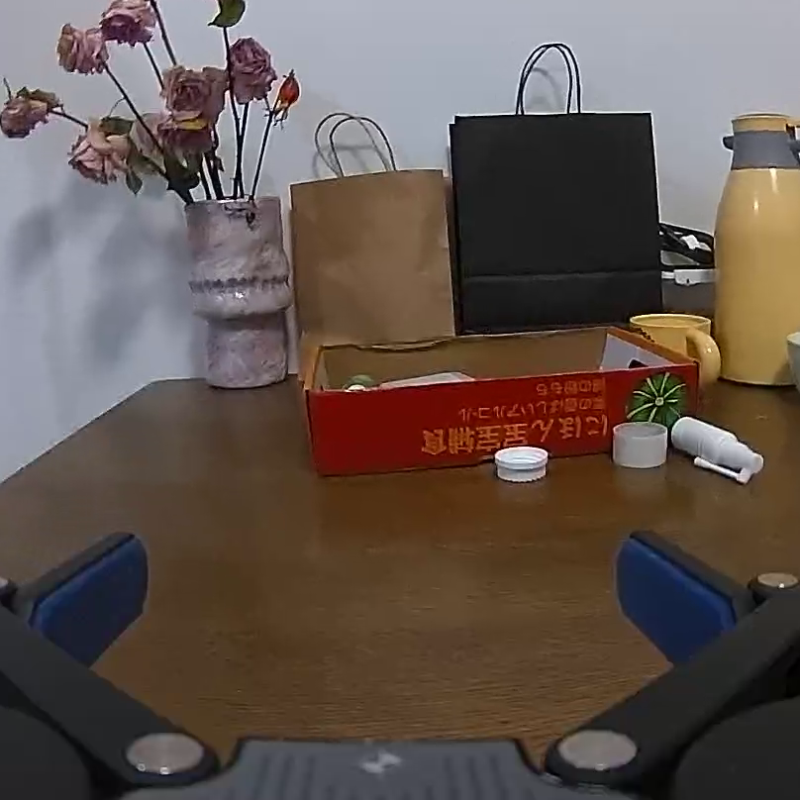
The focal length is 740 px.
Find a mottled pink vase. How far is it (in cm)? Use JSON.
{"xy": [242, 296], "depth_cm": 89.4}
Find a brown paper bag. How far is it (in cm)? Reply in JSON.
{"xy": [368, 238], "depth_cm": 93.5}
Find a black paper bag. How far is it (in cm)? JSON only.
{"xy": [555, 197], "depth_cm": 86.7}
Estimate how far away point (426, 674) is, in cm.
31.1
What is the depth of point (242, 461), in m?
0.630
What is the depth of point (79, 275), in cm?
102.7
